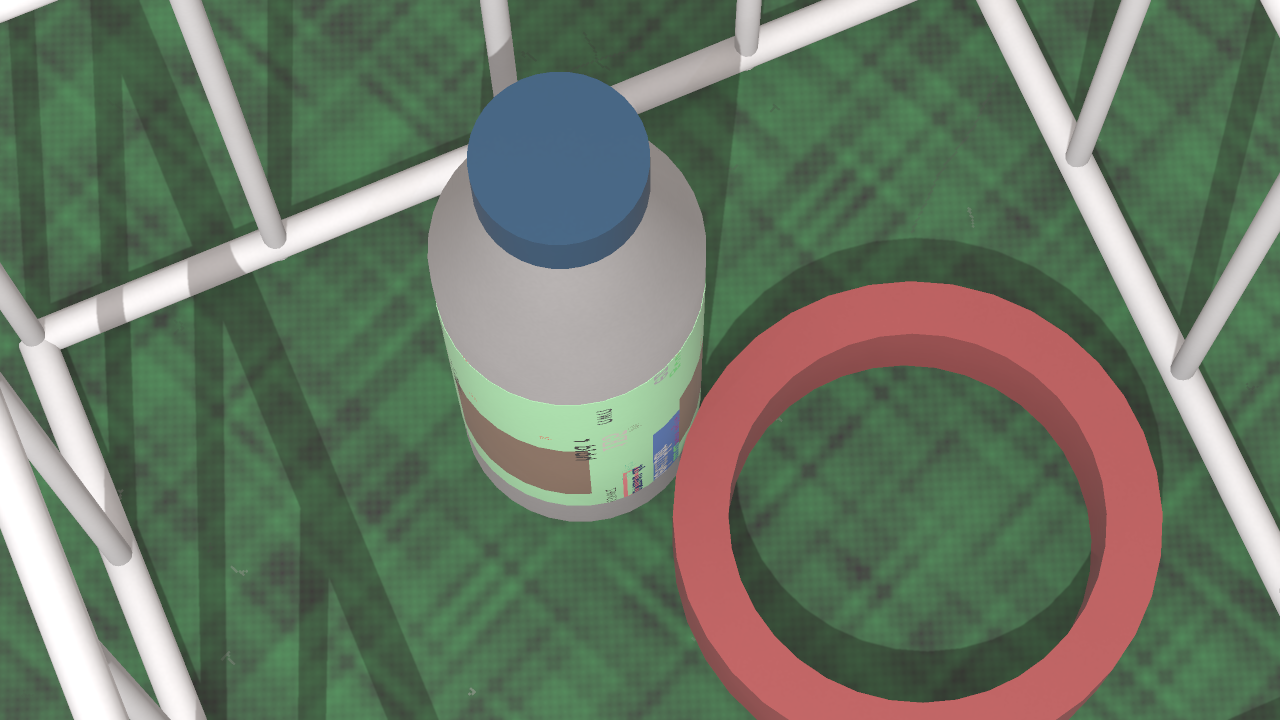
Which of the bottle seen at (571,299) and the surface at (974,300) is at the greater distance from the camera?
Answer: the surface at (974,300)
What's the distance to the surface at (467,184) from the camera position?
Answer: 55.3 centimeters
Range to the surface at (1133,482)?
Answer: 64.6 centimeters
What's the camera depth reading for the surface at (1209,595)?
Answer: 66.4 centimeters
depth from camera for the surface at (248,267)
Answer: 67.8 centimeters
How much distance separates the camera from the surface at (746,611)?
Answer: 64.0 centimeters
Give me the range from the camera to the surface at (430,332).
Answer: 68.1 centimeters
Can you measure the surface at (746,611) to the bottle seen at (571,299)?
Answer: 11.8 centimeters
